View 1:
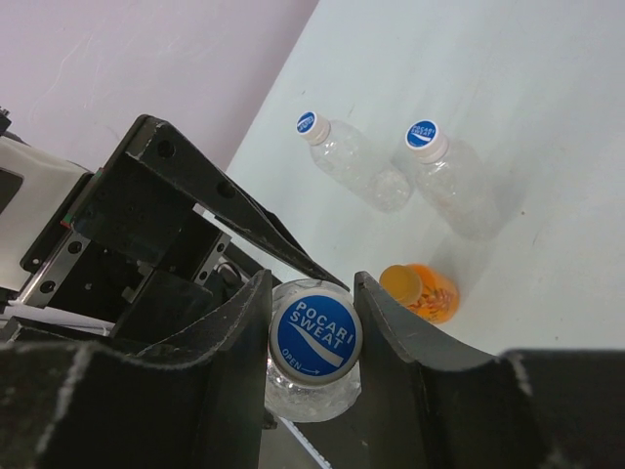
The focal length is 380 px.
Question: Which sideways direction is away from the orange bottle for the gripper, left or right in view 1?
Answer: Left

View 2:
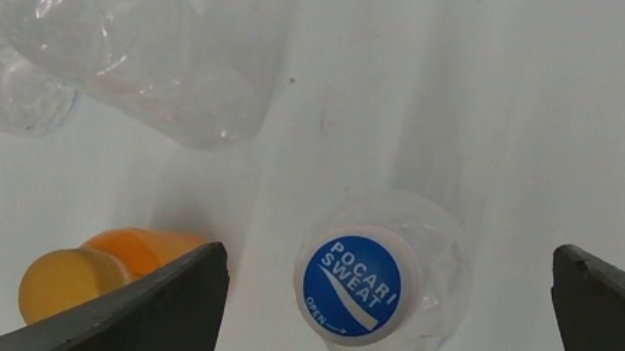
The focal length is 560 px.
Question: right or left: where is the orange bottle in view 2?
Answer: Left

